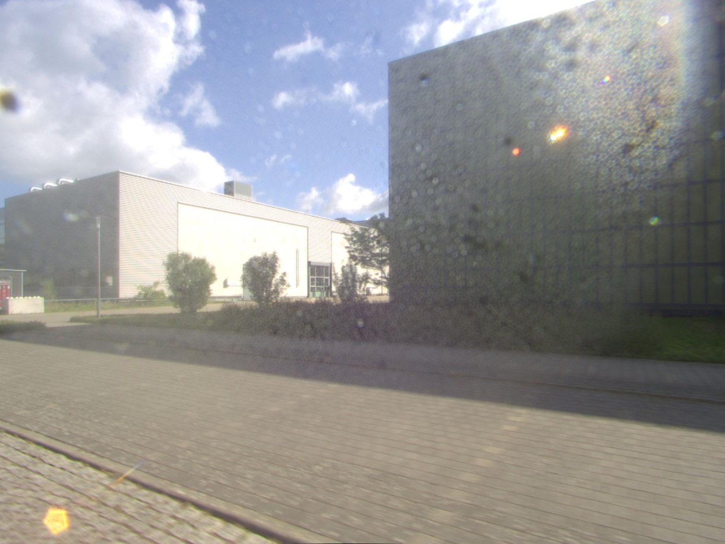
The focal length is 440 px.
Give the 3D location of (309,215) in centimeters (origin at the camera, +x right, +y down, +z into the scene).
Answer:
(-569, -573, 4680)

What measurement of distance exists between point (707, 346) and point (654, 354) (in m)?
1.72

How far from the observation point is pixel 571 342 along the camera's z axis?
29.1 feet

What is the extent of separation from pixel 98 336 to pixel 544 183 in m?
15.0

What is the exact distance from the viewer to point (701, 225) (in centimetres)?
1361

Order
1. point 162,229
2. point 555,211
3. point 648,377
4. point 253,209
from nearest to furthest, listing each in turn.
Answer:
point 648,377, point 555,211, point 162,229, point 253,209

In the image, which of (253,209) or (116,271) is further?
(253,209)

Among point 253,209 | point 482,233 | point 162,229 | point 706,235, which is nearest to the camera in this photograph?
point 706,235

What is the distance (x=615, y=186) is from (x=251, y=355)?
12685 mm

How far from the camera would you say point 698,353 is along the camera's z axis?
8.26 metres

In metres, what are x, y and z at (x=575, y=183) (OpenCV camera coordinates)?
(7.16, -2.85, 15.36)

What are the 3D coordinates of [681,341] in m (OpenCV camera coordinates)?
(6.53, 1.37, 9.38)

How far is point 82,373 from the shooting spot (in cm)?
731

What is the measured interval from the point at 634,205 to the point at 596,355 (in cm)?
811

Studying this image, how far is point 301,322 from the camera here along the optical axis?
12261 millimetres

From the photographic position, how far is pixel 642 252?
1434cm

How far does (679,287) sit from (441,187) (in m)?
8.39

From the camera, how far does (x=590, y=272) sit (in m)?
15.1

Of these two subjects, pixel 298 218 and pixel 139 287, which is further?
pixel 298 218

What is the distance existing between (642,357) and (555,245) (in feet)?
26.0

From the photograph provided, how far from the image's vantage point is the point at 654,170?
14.3 meters

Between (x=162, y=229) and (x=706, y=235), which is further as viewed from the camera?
(x=162, y=229)

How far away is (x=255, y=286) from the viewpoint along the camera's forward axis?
50.9 feet
